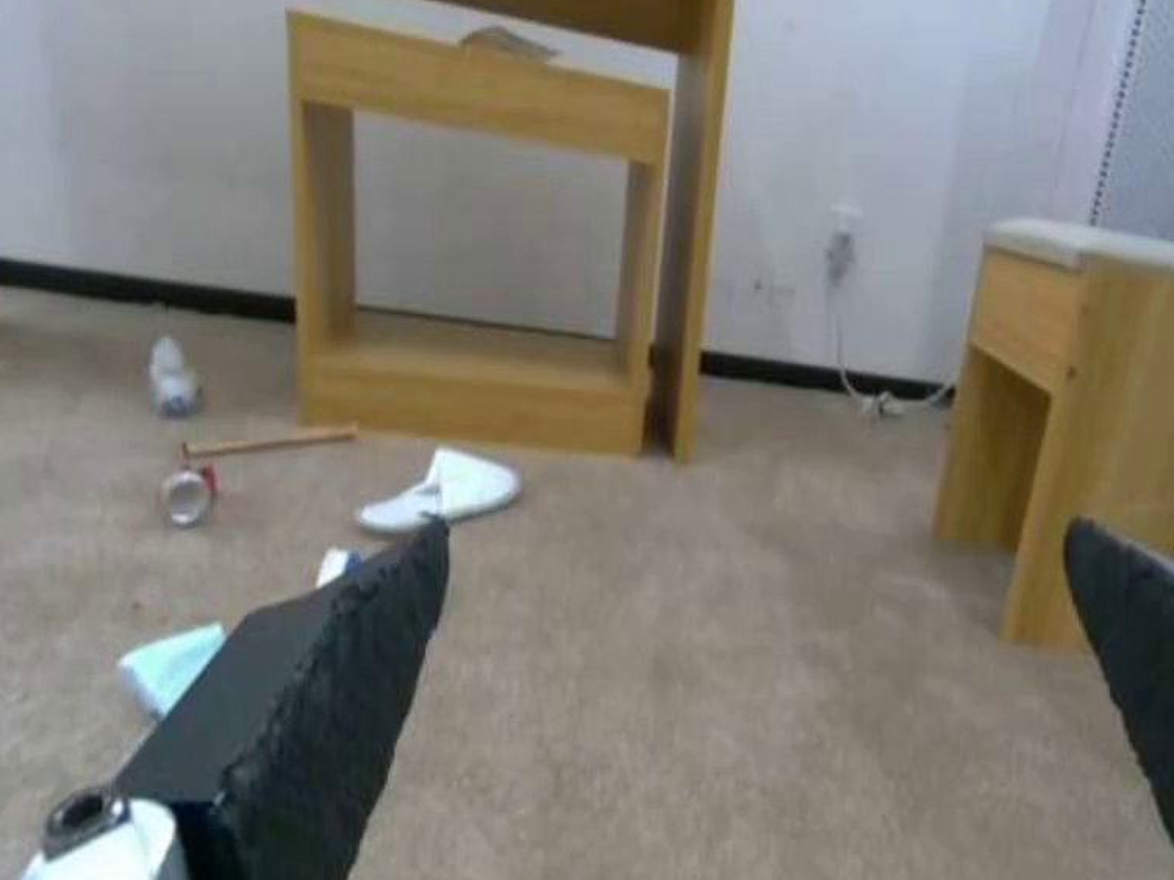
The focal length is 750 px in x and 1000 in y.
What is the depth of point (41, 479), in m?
0.95
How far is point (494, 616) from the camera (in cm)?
85.7
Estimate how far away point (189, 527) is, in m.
0.91
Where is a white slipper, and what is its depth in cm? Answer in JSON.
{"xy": [465, 486], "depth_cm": 106.8}
